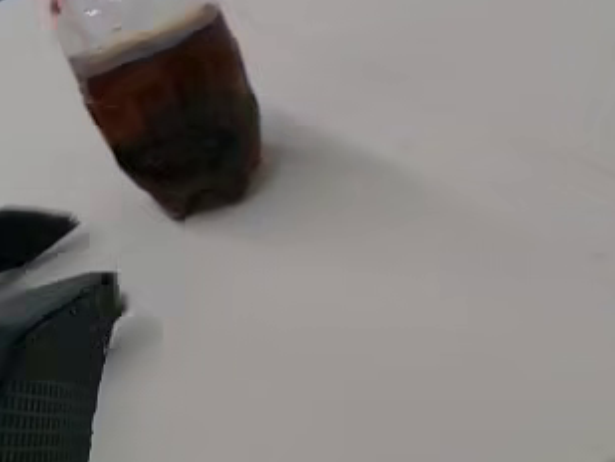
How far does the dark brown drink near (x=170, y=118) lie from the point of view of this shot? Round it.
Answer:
33 cm.
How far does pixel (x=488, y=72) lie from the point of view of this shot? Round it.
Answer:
40 cm.
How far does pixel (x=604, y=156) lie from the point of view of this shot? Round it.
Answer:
33 cm.
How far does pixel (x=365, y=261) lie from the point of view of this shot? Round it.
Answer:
33 cm.
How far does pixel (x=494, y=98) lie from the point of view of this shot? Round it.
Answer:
38 cm.
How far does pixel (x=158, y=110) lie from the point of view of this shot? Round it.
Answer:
33 cm.
